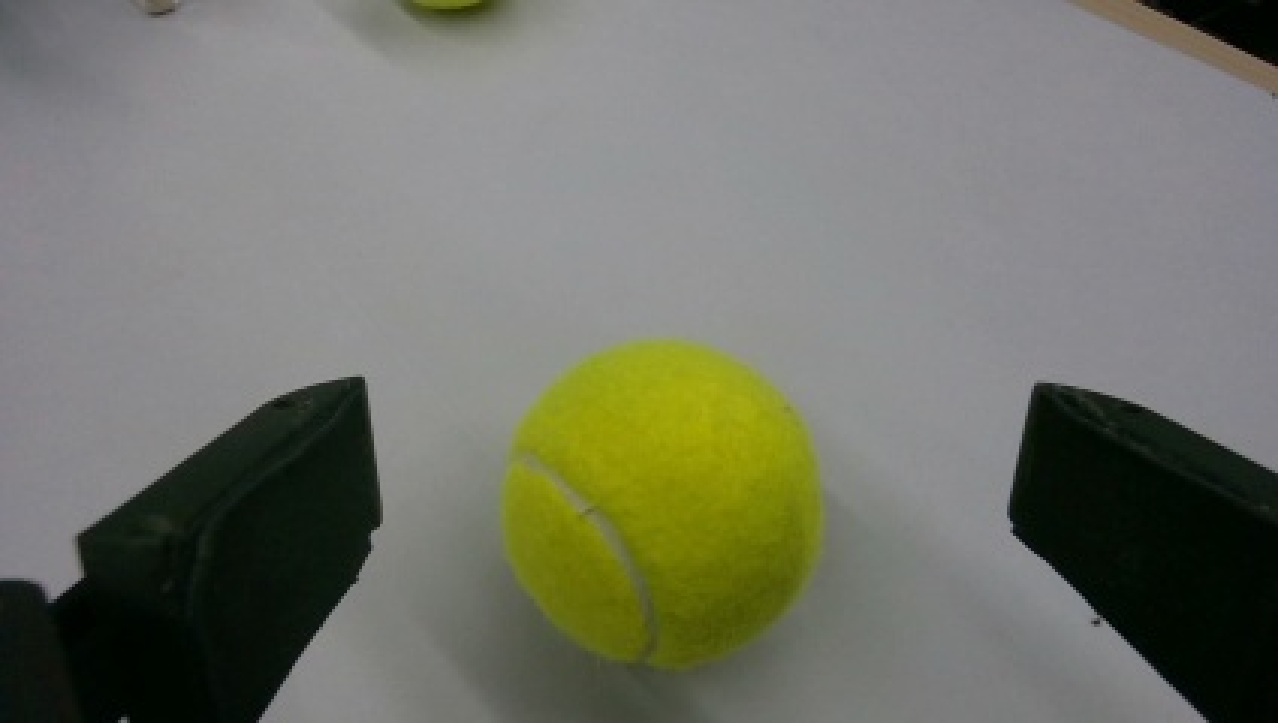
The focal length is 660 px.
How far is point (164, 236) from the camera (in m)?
0.205
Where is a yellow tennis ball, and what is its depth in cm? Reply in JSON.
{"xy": [664, 495], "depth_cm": 10.7}
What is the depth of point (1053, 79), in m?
0.295
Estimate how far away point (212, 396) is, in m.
0.177
